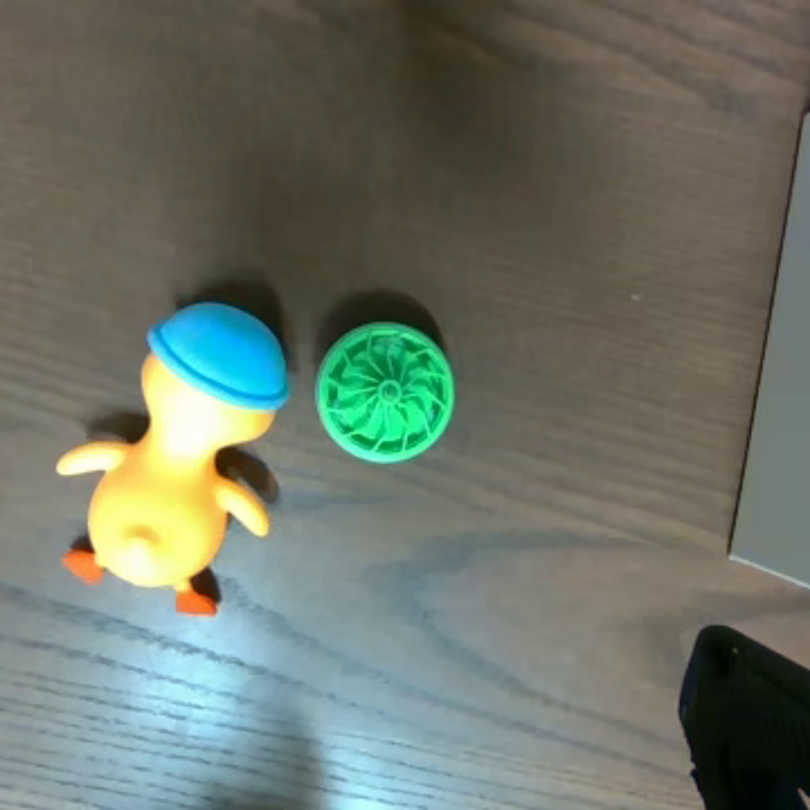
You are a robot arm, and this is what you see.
Width of the round green ribbed disc please. Roughly is fine.
5 cm
what depth is the small orange-yellow duck at
Roughly is fine.
25 cm
